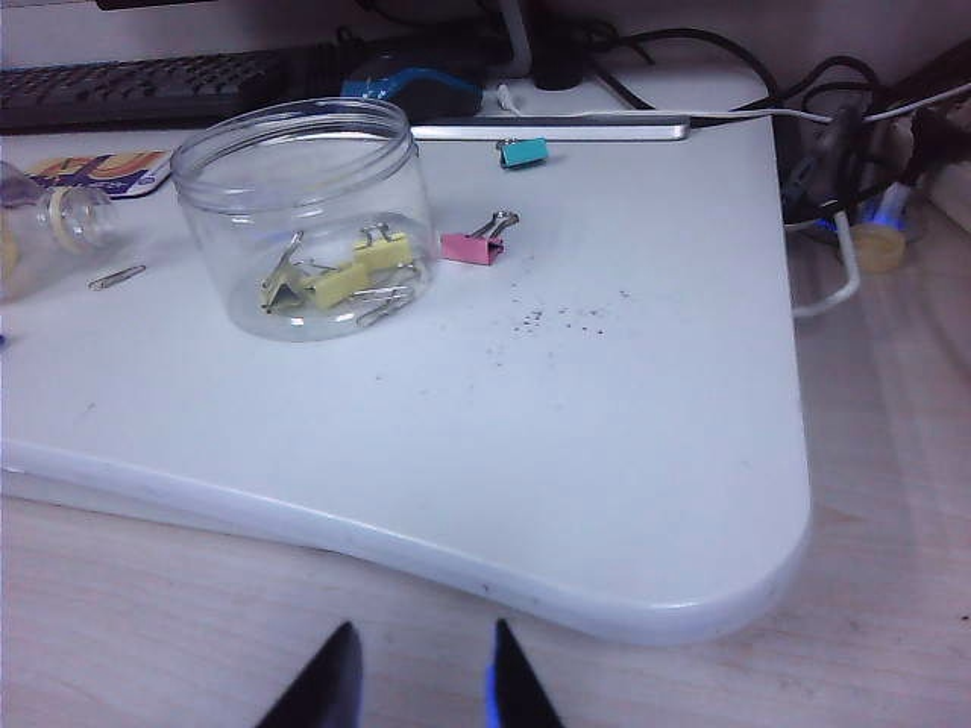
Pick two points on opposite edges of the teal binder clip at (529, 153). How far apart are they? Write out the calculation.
True size ≈ 2.9 cm
Endpoints: (500, 155), (548, 152)
Size in the image = √((548 - 500)² + (155 - 152)²) = 48 px
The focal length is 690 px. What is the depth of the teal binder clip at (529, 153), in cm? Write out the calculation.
Distance = focal length × true size / size in the image = 690 × 2.9 / 48 = 41.7 cm
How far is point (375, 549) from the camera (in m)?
0.201
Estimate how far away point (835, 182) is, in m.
0.406
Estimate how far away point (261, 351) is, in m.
0.284
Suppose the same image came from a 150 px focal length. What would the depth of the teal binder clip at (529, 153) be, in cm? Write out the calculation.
Distance = focal length × true size / size in the image = 150 × 2.9 / 48 = 9.1 cm
